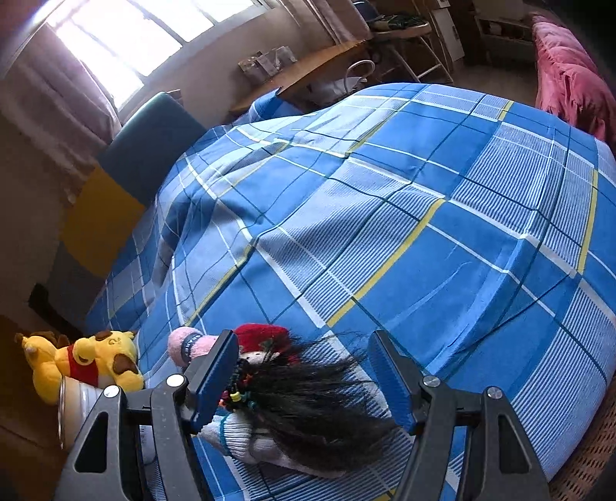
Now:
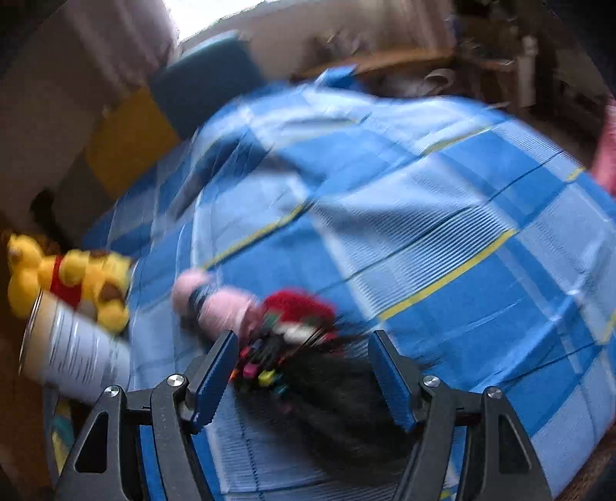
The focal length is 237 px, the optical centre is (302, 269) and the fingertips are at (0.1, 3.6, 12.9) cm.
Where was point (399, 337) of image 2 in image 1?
[349, 335]
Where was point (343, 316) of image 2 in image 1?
[296, 331]
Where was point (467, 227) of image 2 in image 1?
[395, 211]
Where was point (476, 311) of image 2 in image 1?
[419, 290]
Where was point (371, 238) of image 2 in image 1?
[311, 254]
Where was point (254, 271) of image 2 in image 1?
[228, 312]
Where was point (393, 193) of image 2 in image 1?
[324, 203]
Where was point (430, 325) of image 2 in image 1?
[375, 317]
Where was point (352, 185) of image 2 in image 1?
[289, 208]
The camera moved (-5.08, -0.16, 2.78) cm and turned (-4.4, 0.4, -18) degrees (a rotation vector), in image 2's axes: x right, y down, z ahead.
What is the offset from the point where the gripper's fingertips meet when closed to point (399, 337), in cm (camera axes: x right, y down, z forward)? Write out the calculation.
Same point in image 1: (349, 335)
Lens distortion: too large to triangulate
Estimated depth ≈ 16.2 cm
Right of the camera ≈ 7.3 cm
Down from the camera ≈ 5.1 cm
From the fingertips = (right, down, depth) - fingertips = (7.3, 5.1, 16.2) - (0.1, 3.6, 12.9) = (7.2, 1.5, 3.3) cm
Between the fingers? no
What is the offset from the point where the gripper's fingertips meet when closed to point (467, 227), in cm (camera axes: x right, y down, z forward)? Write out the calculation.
Same point in image 1: (395, 211)
Lens distortion: too large to triangulate
Estimated depth ≈ 18.0 cm
Right of the camera ≈ 15.4 cm
Down from the camera ≈ -3.9 cm
From the fingertips = (right, down, depth) - fingertips = (15.4, -3.9, 18.0) - (0.1, 3.6, 12.9) = (15.3, -7.5, 5.1) cm
Between the fingers? no
